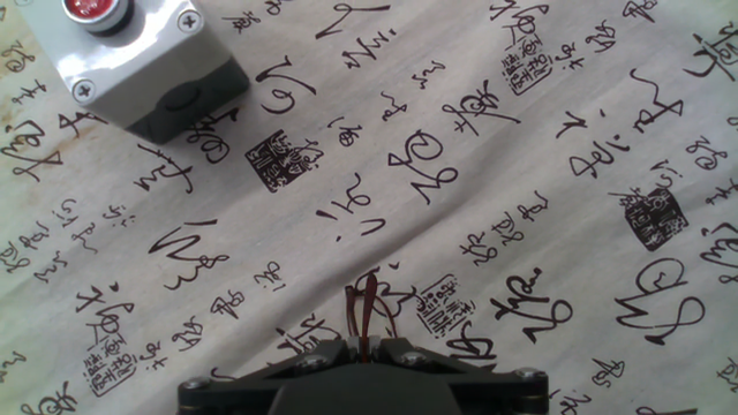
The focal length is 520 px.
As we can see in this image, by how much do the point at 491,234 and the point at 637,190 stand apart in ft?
0.30

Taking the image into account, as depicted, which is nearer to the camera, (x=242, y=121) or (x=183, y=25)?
(x=183, y=25)

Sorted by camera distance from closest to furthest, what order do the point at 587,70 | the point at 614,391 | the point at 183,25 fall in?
the point at 183,25, the point at 614,391, the point at 587,70

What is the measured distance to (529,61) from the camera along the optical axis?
1.061 feet

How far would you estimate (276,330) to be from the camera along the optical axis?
0.31 metres

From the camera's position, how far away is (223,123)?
32.8 centimetres

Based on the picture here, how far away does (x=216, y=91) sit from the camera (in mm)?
308

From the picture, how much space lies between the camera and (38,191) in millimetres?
326

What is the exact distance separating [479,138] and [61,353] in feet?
0.93

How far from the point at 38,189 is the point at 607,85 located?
0.36m

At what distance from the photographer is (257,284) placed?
314 mm

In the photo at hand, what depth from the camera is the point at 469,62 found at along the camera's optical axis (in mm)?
325

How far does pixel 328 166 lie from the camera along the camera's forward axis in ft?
1.06

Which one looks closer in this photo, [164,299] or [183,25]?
[183,25]

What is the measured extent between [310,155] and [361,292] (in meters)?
0.09

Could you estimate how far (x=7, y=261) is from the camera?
32.0 cm

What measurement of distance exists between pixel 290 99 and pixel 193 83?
0.06 metres

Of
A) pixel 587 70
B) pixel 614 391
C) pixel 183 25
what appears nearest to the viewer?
pixel 183 25

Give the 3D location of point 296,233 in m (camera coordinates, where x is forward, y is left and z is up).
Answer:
(0.318, 0.046, -0.019)

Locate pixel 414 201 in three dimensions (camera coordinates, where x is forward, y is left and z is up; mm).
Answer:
(316, -25, 1)

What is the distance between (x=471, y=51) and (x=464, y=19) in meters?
0.02

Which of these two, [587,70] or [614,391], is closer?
[614,391]

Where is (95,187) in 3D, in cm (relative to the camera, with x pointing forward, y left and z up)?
(32.5, 17.2, 0.9)
